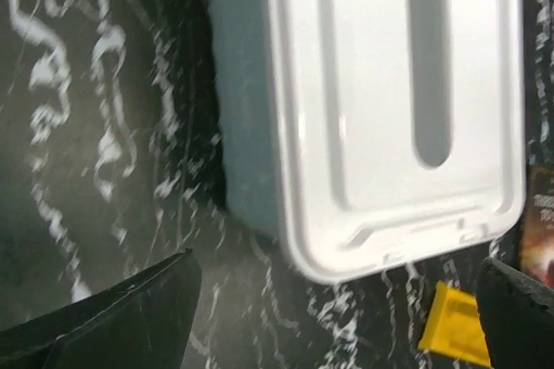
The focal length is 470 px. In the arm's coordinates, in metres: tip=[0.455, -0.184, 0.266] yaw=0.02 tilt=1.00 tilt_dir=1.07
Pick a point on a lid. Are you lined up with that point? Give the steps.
Lid: pixel (396, 18)
Spot straight below the gripper: (134, 212)
Gap right in the picture ≈ 0.111 m
Gap up in the picture ≈ 0.120 m
Picture right, in the arm's axes = (cos(yaw), sin(yaw)) = (cos(0.02), sin(0.02)) = (1.000, 0.020)
Picture up, in the arm's axes = (-sin(yaw), cos(yaw)) = (-0.020, 1.000)
Move = gap right × picture right + gap up × picture up = 0.111 × (1.000, 0.020) + 0.120 × (-0.020, 1.000) = (0.109, 0.122) m
Target = tip + move = (0.455, -0.184) + (0.109, 0.122) = (0.564, -0.062) m
Length of the move = √(0.109² + 0.122²) = 0.164 m
Lined up (within 0.02 m)? 0.164 ≥ 0.02, so no
